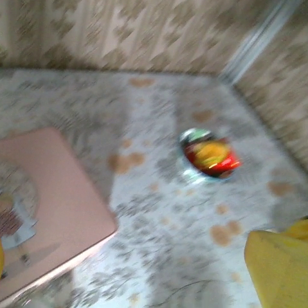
the little round dish at <208, 156> distance from fingertips: 0.419 m
